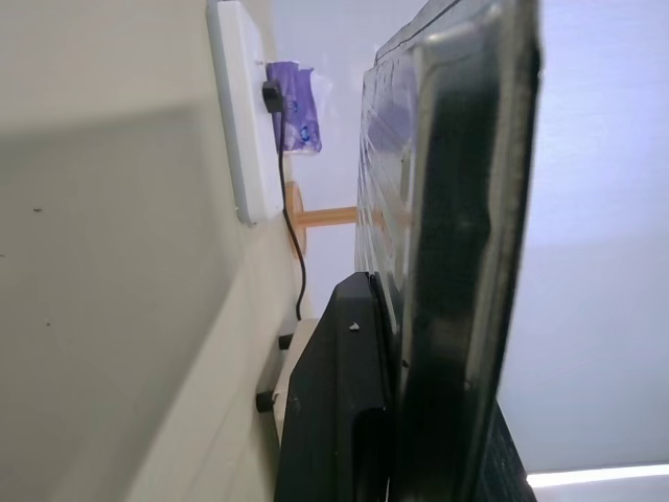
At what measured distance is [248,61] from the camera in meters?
0.351

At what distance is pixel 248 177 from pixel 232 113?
0.181ft

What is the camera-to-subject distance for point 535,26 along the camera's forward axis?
4.5cm

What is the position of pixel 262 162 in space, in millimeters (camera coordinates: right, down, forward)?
(-65, -82, 372)

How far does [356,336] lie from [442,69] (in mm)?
42

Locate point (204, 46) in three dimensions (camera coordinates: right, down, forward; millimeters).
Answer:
(-103, -164, 324)

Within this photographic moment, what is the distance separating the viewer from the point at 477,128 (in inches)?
1.92

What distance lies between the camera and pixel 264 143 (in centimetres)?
38.9

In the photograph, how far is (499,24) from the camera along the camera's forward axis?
0.145 feet

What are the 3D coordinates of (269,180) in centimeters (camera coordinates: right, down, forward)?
(-6.3, -7.0, 39.7)

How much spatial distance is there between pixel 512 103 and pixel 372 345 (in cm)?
4.0

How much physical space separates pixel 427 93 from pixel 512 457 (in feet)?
0.174

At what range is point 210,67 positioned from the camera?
0.333 metres

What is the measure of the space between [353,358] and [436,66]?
44 mm

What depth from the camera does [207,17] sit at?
0.330m

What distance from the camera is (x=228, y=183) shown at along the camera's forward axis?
362 millimetres

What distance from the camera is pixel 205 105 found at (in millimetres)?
317
